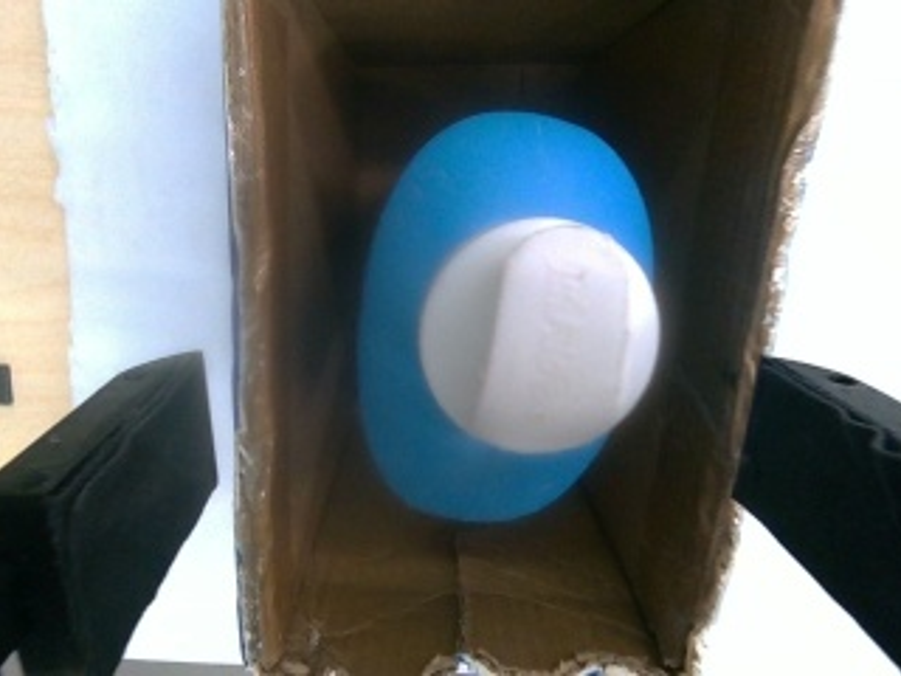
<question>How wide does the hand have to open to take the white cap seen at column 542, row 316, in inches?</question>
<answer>1.2 inches, roughly.</answer>
